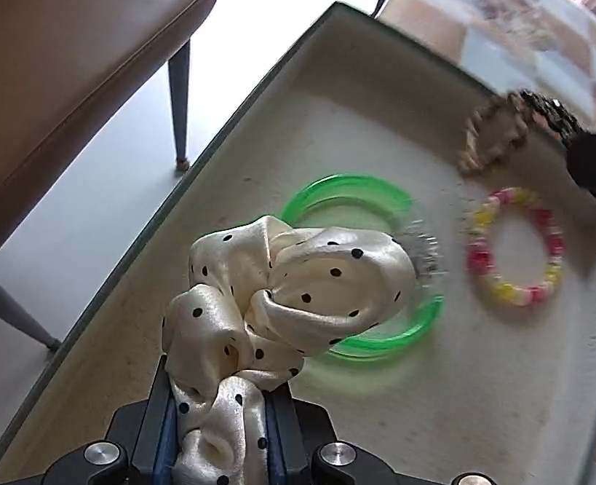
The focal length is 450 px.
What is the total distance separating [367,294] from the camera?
3.97 inches

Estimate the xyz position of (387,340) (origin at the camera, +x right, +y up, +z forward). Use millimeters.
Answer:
(35, -37, 168)

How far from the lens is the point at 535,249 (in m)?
0.224

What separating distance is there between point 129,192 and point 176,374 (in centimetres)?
75.5

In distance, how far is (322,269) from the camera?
0.342ft

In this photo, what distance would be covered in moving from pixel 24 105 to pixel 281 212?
0.913 ft

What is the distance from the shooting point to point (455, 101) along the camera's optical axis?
23.1 cm

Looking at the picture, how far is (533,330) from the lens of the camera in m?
0.204

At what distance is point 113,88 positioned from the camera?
0.369m

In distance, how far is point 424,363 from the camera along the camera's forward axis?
18.1cm

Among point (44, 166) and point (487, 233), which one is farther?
point (44, 166)

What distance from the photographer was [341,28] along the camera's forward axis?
0.223 meters

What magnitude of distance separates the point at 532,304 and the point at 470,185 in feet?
0.228

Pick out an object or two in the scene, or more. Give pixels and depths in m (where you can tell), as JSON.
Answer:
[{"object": "cream polka-dot scrunchie", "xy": [276, 329], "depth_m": 0.100}, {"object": "braided tan band", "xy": [494, 134]}, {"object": "pink-and-yellow bead bracelet", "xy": [516, 246]}, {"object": "green bangle", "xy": [389, 346]}, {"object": "tray", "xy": [543, 454], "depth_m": 0.181}]

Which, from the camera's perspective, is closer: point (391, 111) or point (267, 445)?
point (267, 445)

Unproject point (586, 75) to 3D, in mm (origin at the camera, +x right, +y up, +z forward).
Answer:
(273, 151, 332)

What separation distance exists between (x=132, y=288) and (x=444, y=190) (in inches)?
6.17

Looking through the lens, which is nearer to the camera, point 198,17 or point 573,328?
point 573,328
